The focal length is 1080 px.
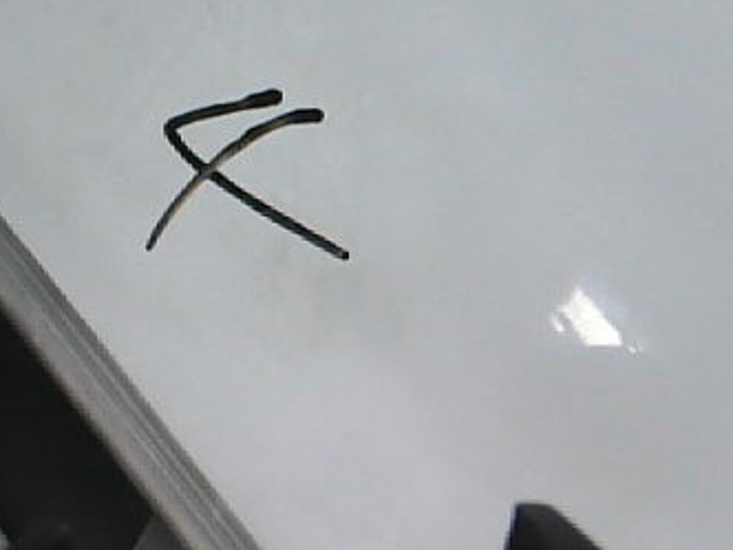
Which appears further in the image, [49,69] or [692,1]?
[49,69]

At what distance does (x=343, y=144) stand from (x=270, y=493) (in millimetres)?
108

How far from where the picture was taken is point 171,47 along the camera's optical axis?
0.336 meters

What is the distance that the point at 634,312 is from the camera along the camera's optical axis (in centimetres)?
29.4

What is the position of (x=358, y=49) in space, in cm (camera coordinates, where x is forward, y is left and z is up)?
(31.7, 0.2, 6.6)

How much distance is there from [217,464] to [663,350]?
0.137 meters

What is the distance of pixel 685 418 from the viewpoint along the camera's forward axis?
0.952 ft

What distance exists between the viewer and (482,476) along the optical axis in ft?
1.009

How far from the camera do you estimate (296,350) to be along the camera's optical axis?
32.5cm

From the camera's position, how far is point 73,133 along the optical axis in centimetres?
34.7

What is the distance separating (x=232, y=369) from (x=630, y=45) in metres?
0.147

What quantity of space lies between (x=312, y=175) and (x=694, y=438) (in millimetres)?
129

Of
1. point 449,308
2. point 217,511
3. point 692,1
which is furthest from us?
point 217,511

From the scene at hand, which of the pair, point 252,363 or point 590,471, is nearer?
point 590,471

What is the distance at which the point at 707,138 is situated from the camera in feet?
0.941

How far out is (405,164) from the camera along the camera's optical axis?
0.313m

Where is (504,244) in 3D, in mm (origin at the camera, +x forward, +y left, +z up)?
(305, -38, 9)

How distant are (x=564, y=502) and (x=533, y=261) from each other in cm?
6.7

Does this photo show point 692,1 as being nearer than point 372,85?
Yes

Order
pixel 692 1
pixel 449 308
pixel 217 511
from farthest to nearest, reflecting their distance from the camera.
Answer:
pixel 217 511, pixel 449 308, pixel 692 1

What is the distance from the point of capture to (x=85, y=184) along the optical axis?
0.346 m

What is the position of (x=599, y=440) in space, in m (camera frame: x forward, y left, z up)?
(0.297, -0.063, -0.045)

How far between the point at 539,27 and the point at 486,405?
10.5 cm
